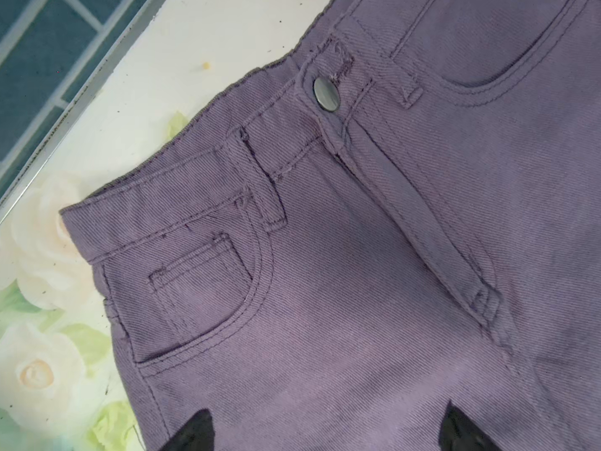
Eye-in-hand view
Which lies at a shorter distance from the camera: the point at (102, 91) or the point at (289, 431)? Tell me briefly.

The point at (289, 431) sits closer.

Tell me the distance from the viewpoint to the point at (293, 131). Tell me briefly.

It's roughly 0.177 metres from the lens.

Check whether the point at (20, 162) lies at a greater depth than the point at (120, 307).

Yes

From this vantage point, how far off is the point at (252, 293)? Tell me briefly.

I'd estimate 0.174 metres.

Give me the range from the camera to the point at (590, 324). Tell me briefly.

0.142 metres or so.

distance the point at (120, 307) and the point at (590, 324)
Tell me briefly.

They're about 0.283 metres apart.

